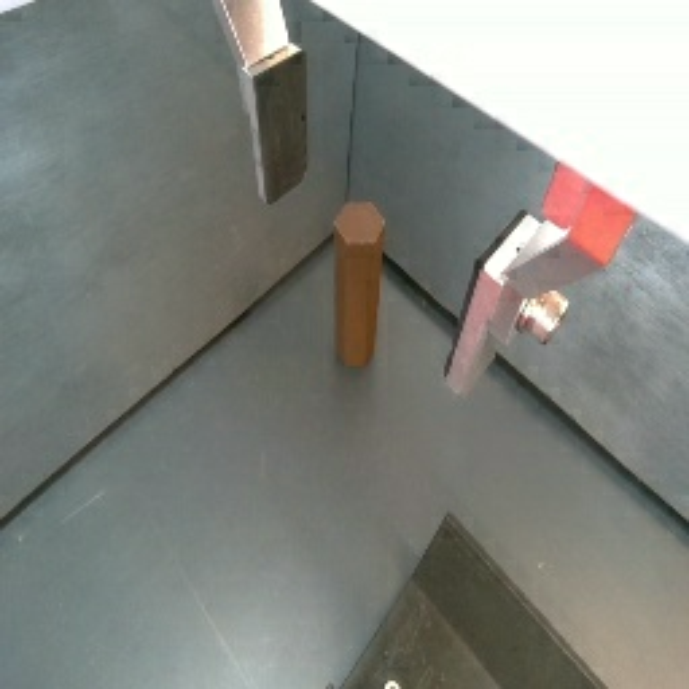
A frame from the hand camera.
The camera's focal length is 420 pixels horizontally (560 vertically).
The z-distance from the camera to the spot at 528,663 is 226 mm.
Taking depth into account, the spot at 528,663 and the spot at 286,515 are 157 mm apart.
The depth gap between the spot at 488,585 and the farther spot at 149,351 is 84 mm.
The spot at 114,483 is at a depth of 298 mm.
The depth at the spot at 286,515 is 288 mm.
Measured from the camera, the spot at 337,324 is 320 mm away.
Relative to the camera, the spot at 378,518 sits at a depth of 287 mm.
